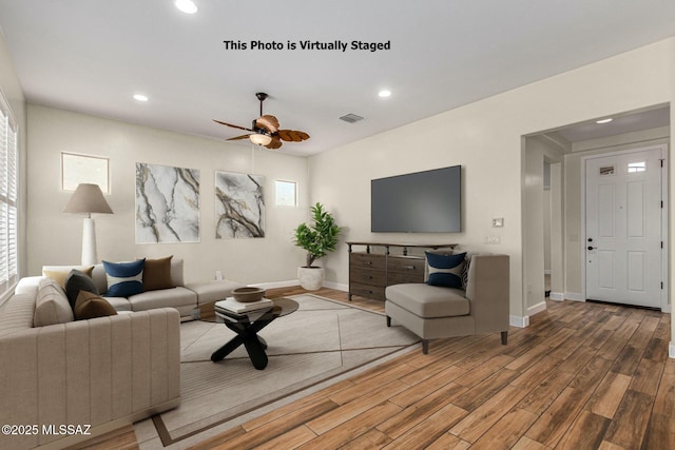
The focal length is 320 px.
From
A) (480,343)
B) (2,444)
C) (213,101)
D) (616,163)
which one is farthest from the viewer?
(616,163)

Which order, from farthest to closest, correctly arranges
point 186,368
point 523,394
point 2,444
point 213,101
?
1. point 213,101
2. point 186,368
3. point 523,394
4. point 2,444

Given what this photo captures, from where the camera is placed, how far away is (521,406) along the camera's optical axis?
205 centimetres

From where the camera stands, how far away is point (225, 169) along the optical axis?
5668 millimetres

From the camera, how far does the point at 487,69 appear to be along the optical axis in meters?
3.19

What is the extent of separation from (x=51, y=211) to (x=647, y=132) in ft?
27.2

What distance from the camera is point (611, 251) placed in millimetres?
4875

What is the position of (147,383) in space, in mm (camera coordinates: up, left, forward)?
(-941, 1133, 1883)

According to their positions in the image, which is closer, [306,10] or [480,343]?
[306,10]

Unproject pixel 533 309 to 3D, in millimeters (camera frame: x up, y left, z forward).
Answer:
(-1123, -2604, 4211)

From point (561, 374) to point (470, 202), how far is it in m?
2.19

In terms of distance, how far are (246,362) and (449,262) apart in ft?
7.40

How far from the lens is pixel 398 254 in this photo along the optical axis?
4973 mm

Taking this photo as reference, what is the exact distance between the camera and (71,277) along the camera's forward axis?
238 cm

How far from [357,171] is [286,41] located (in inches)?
126

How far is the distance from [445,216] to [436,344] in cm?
181

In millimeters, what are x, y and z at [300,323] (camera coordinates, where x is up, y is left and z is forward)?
(-1197, 457, 3861)

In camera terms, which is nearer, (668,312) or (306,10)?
(306,10)

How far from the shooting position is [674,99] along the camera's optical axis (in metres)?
2.69

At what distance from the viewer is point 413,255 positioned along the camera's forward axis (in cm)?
465

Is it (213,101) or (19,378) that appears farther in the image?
(213,101)

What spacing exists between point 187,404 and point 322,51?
2972mm

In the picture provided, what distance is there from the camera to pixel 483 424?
1.86 m
